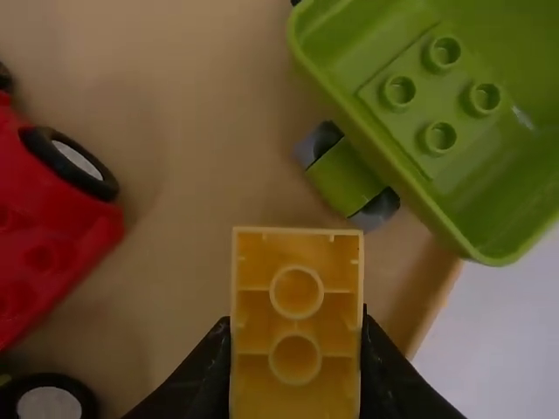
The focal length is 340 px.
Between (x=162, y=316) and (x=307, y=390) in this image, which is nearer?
(x=307, y=390)

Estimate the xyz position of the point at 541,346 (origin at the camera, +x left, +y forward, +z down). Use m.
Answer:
(-0.085, 0.113, 0.045)

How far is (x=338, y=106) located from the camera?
7.8 cm

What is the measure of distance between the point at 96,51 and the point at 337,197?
94mm

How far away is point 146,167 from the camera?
11.2 cm

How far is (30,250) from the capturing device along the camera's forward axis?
0.287 feet

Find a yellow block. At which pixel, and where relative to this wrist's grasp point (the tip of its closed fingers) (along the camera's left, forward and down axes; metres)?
(297, 289), offset (-0.002, -0.011, -0.016)

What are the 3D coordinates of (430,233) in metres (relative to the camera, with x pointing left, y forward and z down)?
(-0.046, 0.110, 0.007)

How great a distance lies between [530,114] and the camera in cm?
8.9

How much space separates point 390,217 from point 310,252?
0.037 metres

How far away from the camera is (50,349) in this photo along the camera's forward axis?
11.1 cm

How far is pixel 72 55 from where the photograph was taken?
0.113 meters

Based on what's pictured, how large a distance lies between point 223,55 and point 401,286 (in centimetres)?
9.6

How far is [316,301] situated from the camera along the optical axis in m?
0.081

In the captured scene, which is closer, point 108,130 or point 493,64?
point 493,64

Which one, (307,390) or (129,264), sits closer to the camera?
(307,390)

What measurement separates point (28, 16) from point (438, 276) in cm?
16.0

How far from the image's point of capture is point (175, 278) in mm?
111
